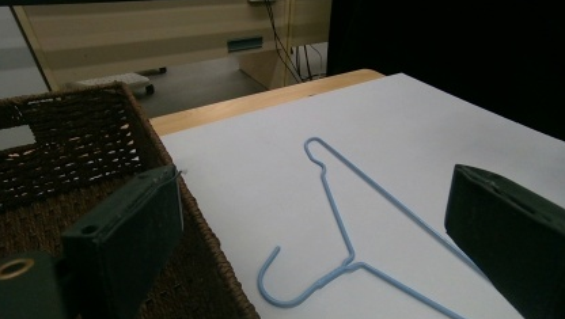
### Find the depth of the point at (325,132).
48.5 cm.

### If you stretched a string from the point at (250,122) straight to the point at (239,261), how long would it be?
26.1 cm.

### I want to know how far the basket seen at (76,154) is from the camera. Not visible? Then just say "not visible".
32.8 cm.

